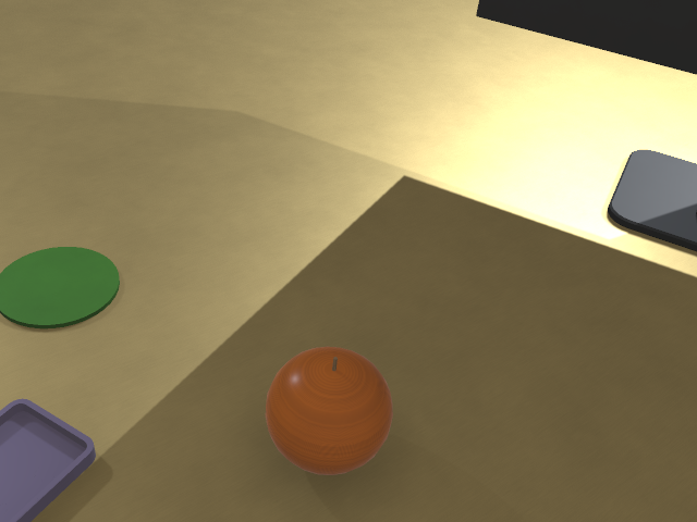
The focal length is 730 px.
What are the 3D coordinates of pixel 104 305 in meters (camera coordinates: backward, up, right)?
(-0.578, -0.035, -0.194)

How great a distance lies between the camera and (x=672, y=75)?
1064mm

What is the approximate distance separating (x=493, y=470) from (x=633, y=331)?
0.21 meters

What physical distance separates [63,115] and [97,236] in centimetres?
23.1

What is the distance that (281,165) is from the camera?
771 mm

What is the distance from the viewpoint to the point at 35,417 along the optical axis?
0.49 meters

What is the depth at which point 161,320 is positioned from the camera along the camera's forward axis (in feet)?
1.89

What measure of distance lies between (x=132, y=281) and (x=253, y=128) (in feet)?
0.93

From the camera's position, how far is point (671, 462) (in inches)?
20.35

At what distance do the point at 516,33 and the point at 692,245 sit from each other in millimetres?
543

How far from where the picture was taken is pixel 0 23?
983 mm

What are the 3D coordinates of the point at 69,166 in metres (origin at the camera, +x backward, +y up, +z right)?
(-0.731, 0.095, -0.281)

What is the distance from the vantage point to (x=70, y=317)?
564 millimetres

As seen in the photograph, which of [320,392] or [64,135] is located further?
[64,135]

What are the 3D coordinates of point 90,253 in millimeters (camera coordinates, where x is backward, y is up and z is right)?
(-624, 6, -221)

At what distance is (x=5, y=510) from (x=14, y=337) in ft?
0.50

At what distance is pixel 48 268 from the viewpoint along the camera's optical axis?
60.5 cm

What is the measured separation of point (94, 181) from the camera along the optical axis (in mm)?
716

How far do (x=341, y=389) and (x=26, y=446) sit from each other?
0.692ft
